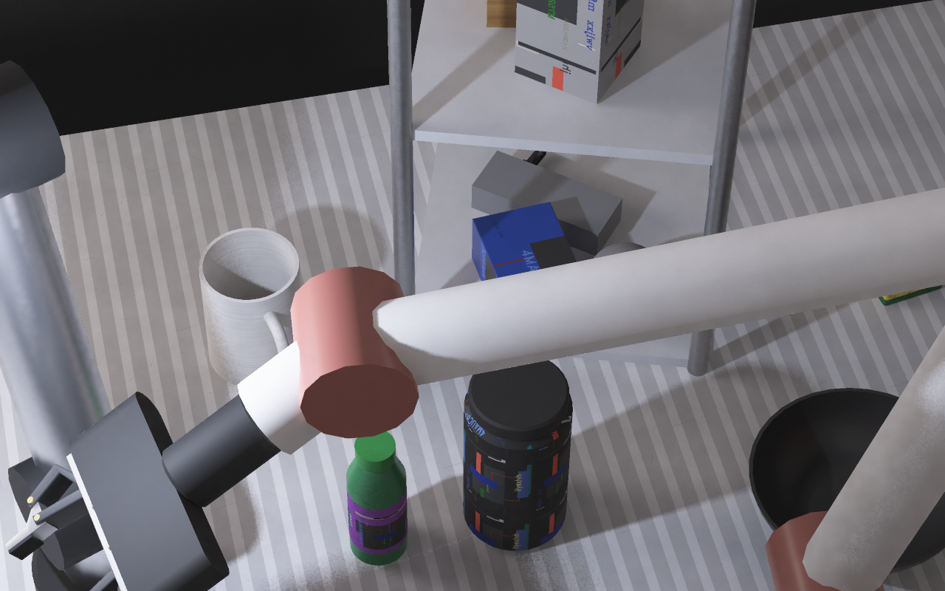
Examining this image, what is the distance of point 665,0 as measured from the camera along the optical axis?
1.846 m

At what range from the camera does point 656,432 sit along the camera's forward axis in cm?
188.0

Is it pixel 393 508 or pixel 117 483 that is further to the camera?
pixel 393 508

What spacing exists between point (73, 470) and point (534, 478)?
369 mm

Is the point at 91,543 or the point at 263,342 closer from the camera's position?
the point at 91,543

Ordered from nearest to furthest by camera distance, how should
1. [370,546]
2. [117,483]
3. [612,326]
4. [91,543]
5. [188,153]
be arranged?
[612,326] → [117,483] → [91,543] → [370,546] → [188,153]

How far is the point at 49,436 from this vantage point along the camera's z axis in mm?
1629

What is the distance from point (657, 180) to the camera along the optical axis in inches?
80.56

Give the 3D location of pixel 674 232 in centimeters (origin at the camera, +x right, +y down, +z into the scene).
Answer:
(17.2, -5.4, 200.7)

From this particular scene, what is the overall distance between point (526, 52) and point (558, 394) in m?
0.261

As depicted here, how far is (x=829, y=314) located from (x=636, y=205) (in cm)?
19.3

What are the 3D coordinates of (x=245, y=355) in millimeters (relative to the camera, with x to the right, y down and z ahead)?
(-180, 48, 1875)

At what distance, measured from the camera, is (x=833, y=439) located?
1.856 metres

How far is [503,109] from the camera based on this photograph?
5.793 ft

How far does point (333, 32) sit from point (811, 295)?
94.1cm

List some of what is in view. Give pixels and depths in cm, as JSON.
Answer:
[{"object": "block", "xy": [539, 185], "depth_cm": 200.4}, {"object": "jar", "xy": [517, 455], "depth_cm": 170.6}]

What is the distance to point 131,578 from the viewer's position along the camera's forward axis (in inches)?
57.29

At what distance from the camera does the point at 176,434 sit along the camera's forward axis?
6.154 ft
